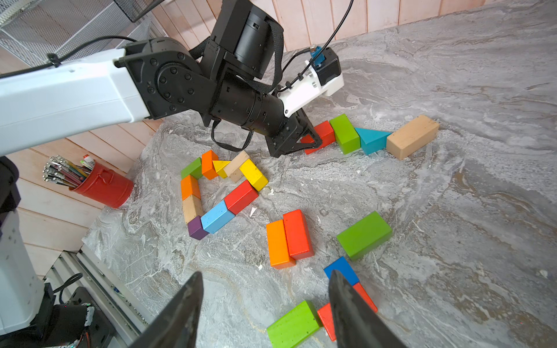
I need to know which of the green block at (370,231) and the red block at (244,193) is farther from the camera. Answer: the red block
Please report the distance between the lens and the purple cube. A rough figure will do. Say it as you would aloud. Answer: three hundred sixty-nine millimetres
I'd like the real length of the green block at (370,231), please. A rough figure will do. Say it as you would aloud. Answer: sixty millimetres
